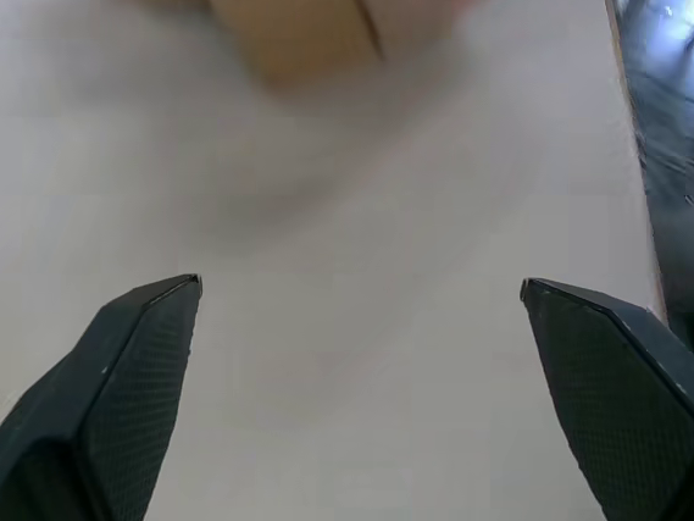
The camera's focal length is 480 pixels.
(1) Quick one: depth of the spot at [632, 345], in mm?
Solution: 68
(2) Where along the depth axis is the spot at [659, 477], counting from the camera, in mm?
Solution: 64
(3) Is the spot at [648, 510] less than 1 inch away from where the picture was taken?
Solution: No
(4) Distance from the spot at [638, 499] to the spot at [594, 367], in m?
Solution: 0.019
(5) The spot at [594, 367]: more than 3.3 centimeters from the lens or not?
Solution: Yes
